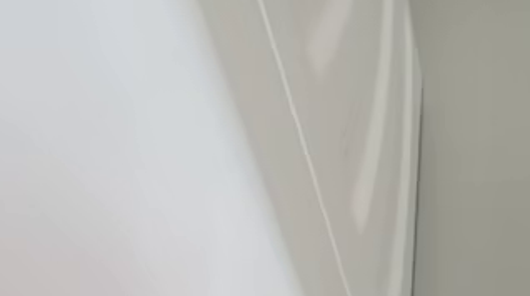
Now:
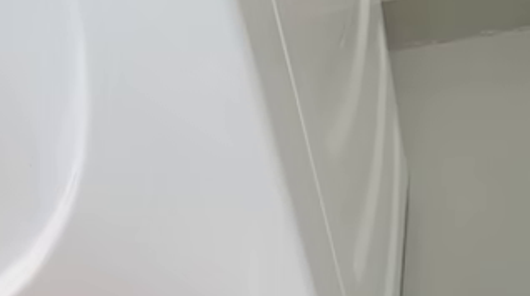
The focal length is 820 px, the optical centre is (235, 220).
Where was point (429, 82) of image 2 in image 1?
out of view
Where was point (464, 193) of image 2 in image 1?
[488, 98]
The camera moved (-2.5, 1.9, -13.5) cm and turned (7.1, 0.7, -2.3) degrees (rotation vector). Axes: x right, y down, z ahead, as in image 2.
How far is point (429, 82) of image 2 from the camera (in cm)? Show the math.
Same point in image 1: out of view, so can't triangulate
Depth ≈ 106.8 cm
